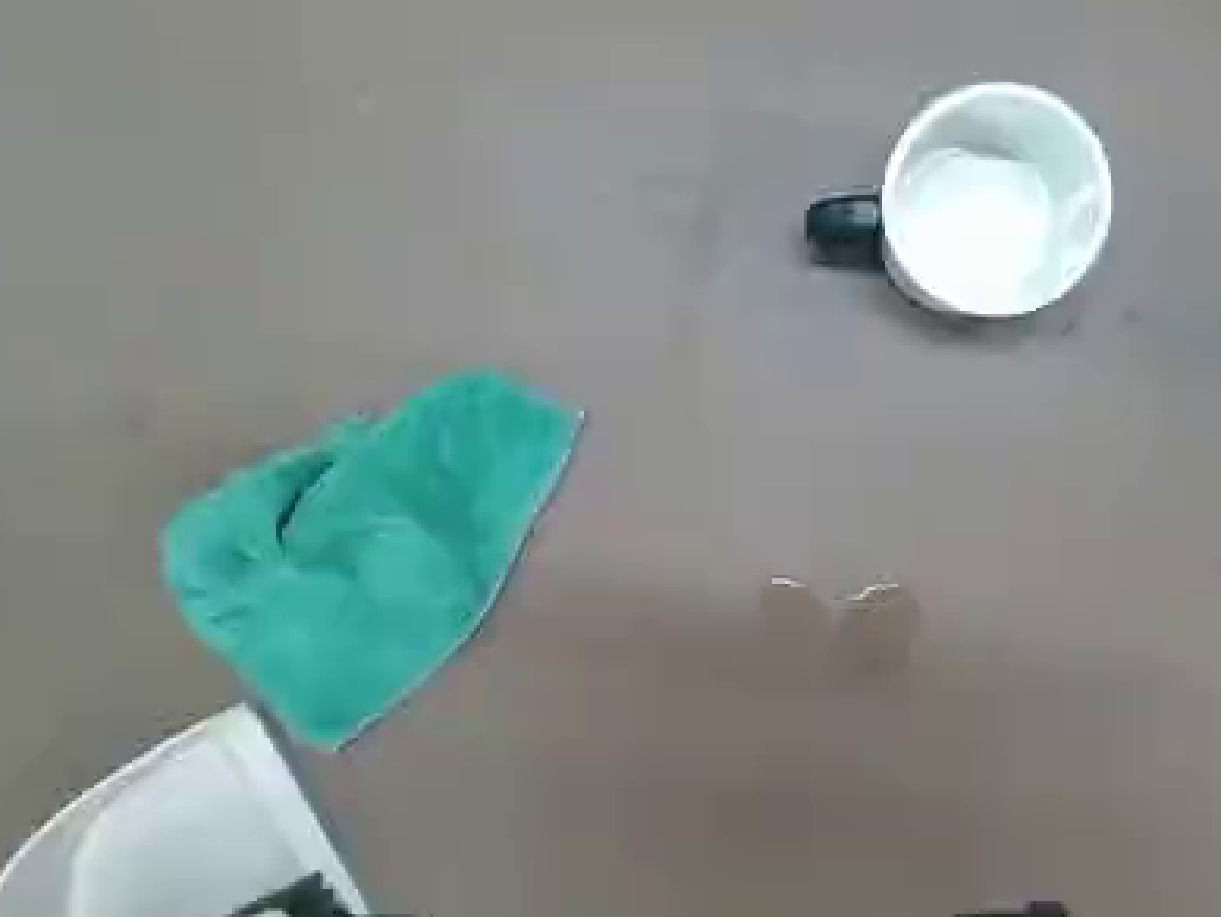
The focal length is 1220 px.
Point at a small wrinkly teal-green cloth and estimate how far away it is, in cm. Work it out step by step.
Location: (343, 560)
Edges: (227, 656), (545, 395)
Apparent span = sqrt((545 - 227)**2 + (656 - 395)**2) = 411 px
Actual span ~ 20.6 cm
Depth = focal length * actual span / apparent span = 1220 * 20.6 / 411 = 61.1 cm
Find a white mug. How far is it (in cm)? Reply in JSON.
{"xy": [987, 221], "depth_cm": 57.2}
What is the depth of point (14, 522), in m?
0.607
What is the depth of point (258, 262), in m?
0.589
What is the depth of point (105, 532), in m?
0.608
